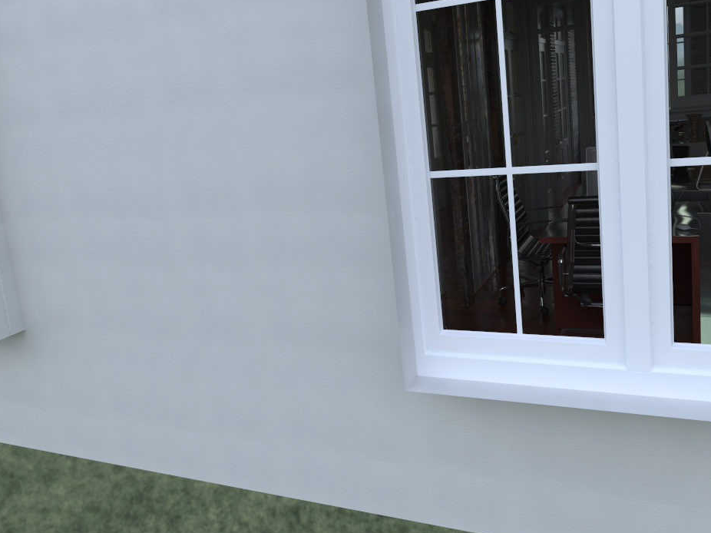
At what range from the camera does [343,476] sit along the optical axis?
292cm

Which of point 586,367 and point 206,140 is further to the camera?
point 206,140

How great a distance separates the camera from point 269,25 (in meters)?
2.51

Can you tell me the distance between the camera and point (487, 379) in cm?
237

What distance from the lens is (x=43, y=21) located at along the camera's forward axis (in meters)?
2.97

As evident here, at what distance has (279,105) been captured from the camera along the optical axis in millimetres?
2581

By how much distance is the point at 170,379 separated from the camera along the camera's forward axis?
321 cm

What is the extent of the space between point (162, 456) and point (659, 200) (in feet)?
8.35

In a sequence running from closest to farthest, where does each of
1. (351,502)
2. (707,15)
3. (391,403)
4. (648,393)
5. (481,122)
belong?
(648,393), (391,403), (351,502), (481,122), (707,15)

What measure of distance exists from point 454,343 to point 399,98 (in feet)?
2.84

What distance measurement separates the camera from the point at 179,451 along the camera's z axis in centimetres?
331

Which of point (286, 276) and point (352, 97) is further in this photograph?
point (286, 276)

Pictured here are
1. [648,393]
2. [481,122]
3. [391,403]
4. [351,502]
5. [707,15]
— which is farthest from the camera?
[707,15]

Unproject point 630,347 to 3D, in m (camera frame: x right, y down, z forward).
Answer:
(0.85, 0.25, 2.13)

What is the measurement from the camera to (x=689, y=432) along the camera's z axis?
2264 millimetres

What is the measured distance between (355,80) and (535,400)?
126 cm

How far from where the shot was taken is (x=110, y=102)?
2927mm

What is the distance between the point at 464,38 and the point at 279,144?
3.23 meters

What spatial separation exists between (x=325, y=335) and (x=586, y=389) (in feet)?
3.37

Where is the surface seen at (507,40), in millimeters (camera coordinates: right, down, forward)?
(1522, -2255, 6674)

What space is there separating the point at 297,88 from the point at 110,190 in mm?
1094

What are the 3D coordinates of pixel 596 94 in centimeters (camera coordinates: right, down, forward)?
(71, -51, 199)

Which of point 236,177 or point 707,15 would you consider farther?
point 707,15
